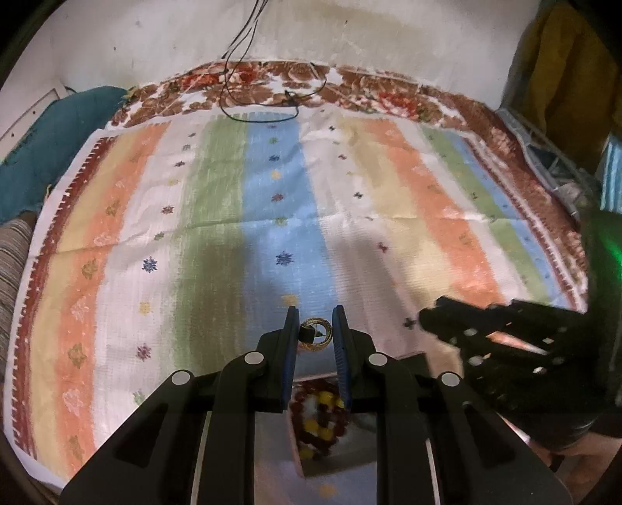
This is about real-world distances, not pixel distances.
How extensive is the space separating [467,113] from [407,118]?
38.6 cm

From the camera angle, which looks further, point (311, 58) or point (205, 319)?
point (311, 58)

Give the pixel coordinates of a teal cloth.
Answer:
(51, 140)

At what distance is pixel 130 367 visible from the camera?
194 mm

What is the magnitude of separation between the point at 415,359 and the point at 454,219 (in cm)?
32.1

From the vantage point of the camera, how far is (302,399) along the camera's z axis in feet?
0.700

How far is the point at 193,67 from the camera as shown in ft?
1.868

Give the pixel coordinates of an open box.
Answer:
(311, 466)

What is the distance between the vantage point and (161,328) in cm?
23.1

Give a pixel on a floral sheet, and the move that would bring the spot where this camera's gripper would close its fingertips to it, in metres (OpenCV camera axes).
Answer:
(350,86), offset (0.120, -0.610, 0.521)

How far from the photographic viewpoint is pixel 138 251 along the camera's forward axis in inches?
10.91

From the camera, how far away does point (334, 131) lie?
0.510 meters

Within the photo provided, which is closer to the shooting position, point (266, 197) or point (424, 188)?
point (266, 197)

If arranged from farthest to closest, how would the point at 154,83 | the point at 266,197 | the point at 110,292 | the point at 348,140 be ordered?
the point at 154,83
the point at 348,140
the point at 266,197
the point at 110,292

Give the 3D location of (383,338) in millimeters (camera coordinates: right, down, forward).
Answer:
(83, 99, 269)

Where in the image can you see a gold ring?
(318, 334)

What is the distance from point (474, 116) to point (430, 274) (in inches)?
35.63

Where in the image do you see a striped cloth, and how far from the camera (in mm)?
[272,218], 345 mm

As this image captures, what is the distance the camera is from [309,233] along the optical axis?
0.339 metres

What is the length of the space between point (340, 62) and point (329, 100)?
0.901 feet

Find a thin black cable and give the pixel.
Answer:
(260, 108)

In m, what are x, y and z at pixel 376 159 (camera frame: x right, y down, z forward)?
(0.133, -0.209, 0.472)

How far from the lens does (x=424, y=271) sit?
0.327 meters
